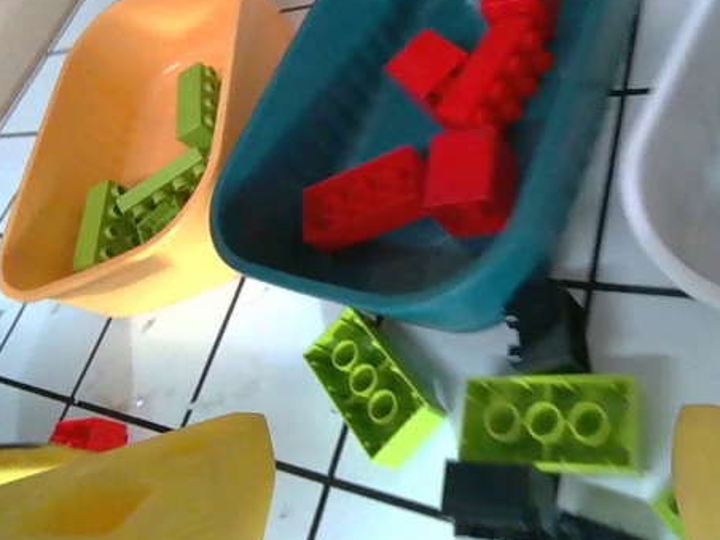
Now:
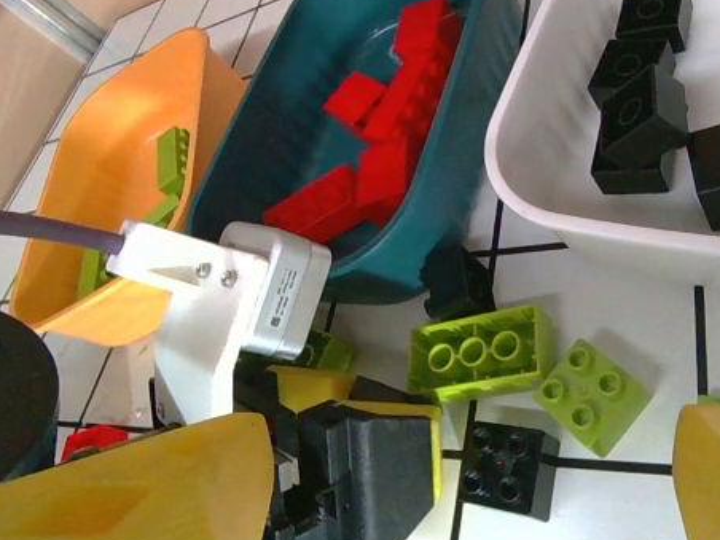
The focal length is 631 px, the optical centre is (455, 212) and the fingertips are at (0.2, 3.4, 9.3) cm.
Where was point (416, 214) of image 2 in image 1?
[517, 246]
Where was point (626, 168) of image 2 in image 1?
out of view
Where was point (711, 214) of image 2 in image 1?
out of view
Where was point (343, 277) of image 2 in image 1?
[419, 310]
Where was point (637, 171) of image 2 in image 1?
out of view
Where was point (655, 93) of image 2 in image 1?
out of view
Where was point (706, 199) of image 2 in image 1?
out of view
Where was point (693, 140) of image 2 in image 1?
out of view
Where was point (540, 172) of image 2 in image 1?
[675, 203]
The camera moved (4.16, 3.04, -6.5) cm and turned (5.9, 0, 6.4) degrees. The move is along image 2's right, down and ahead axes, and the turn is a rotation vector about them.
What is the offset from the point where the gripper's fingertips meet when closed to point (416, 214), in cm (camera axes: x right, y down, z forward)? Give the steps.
Same point in image 1: (517, 246)
Lens distortion: small
Corrected for the turn = (517, 246) rotated by (-5.9, 0, -6.4) degrees = (525, 304)
Disparity in x = 525 - 416 = 109 px
Pixels from centre = 525 - 455 = 70 px
Depth = (focal length · move right - pixels from centre · move ahead) / disparity = (631 · 4.16 - 70 · (-6.5)) / 109 = (2624.96 - (-455)) / 109 = 3079.96 / 109 = 28.3 cm
Right of the camera = (x - centre x) · depth / focal length = (416 - 455) · 28.3 / 631 = -1.7 cm
Down from the camera = (y - centre y) · depth / focal length = (214 - 212) · 28.3 / 631 = 0.1 cm
Offset = (right, down, depth) - fingertips = (-1.7, 0.1, 28.3) - (0.2, 3.4, 9.3) = (-1.9, -3.3, 19.0) cm
Is that point where the fingertips would close? no
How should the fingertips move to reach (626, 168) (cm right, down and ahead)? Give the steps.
Same point in image 1: out of view, so can't triangulate
Estimated depth ≈ 27.5 cm
Right of the camera = (x - centre x) · depth / focal length = (626 - 455) · 27.5 / 631 = 7.5 cm
Down from the camera = (y - centre y) · depth / focal length = (168 - 212) · 27.5 / 631 = -1.9 cm
Offset = (right, down, depth) - fingertips = (7.5, -1.9, 27.5) - (0.2, 3.4, 9.3) = (7.3, -5.3, 18.2) cm
Is that point where the fingertips would close? no
